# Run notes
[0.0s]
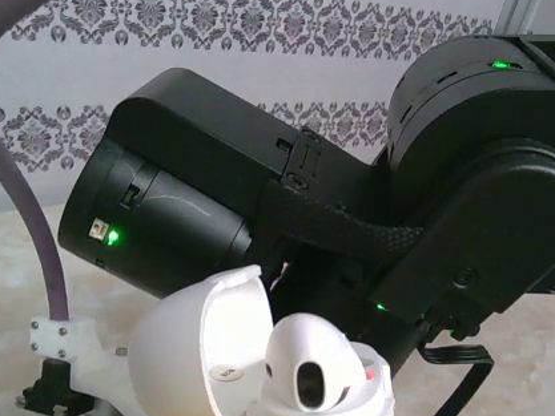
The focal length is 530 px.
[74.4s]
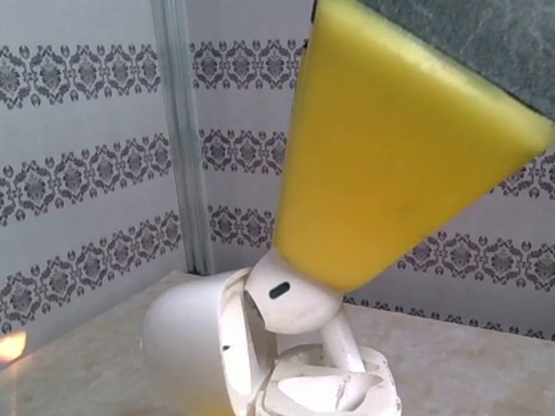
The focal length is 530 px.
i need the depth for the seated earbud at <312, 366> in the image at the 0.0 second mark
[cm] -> Roughly 6.9 cm
